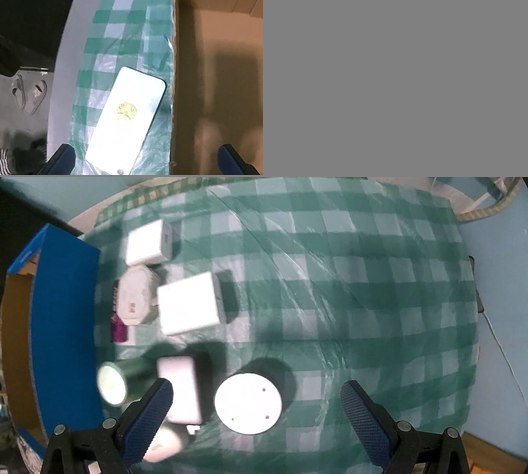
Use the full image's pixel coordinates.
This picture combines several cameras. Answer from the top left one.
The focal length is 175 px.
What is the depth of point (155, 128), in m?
0.247
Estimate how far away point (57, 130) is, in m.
0.275
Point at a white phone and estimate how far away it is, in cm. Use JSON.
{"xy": [127, 125], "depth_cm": 25.1}
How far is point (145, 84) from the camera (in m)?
0.255
